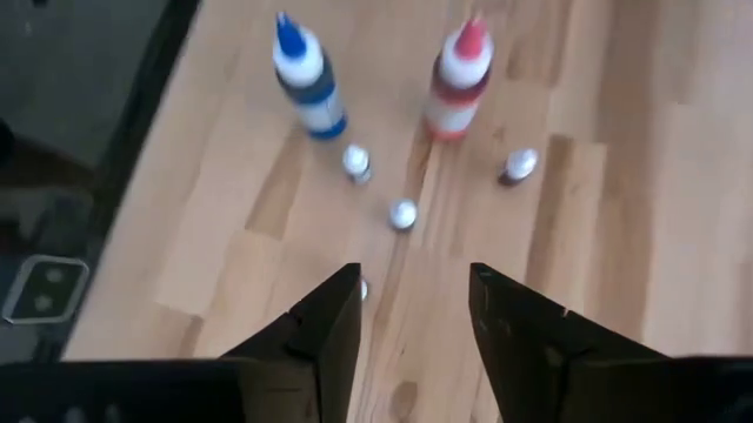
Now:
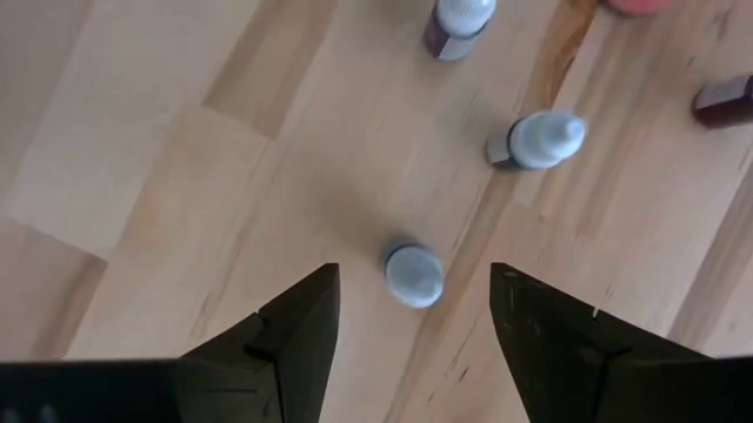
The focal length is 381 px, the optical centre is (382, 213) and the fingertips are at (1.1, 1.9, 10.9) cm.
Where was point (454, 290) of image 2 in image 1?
[388, 303]
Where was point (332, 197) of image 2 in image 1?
[313, 264]
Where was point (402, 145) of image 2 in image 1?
[346, 230]
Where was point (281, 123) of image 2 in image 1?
[283, 232]
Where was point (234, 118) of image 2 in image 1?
[261, 233]
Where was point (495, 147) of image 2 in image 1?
[392, 221]
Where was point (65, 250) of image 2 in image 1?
[182, 316]
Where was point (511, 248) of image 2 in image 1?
[415, 272]
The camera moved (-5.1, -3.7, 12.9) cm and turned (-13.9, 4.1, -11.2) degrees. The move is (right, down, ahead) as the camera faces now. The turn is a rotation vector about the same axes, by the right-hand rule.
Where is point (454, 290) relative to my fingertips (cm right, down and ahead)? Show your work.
Same point in image 1: (388, 303)
Lens distortion: small
With the camera's turn undone = (388, 303) rotated by (13.9, -4.1, 11.2) degrees = (353, 206)
Shift in x = 353 - 454 = -101 px
Pixels from centre = 353 - 382 = -29 px
Depth = (focal length · move right - pixels from centre · move ahead) / shift = (381 · (-5.1) - (-29) · 12.9) / (-101) = (-1943.1 - (-374.1)) / (-101) = -1569 / (-101) = 15.5 cm
Right of the camera = (x - centre x) · depth / focal length = (454 - 382) · 15.5 / 381 = 2.9 cm
Down from the camera = (y - centre y) · depth / focal length = (290 - 213) · 15.5 / 381 = 3.1 cm
Offset = (right, down, depth) - fingertips = (2.9, 3.1, 15.5) - (1.1, 1.9, 10.9) = (1.8, 1.2, 4.6) cm
Would the fingertips close on that exact spot? no
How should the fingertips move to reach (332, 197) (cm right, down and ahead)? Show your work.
Same point in image 1: (313, 264)
Lens distortion: small
With the camera's turn undone = (313, 264) rotated by (13.9, -4.1, 11.2) degrees = (285, 154)
Shift in x = 285 - 332 = -47 px
Pixels from centre = 285 - 382 = -97 px
Depth = (focal length · move right - pixels from centre · move ahead) / shift = (381 · (-5.1) - (-97) · 12.9) / (-47) = (-1943.1 - (-1251.3)) / (-47) = -691.8 / (-47) = 14.7 cm
Right of the camera = (x - centre x) · depth / focal length = (332 - 382) · 14.7 / 381 = -1.9 cm
Down from the camera = (y - centre y) · depth / focal length = (197 - 213) · 14.7 / 381 = -0.6 cm
Offset = (right, down, depth) - fingertips = (-1.9, -0.6, 14.7) - (1.1, 1.9, 10.9) = (-3.0, -2.5, 3.8) cm
Would the fingertips close on that exact spot? no
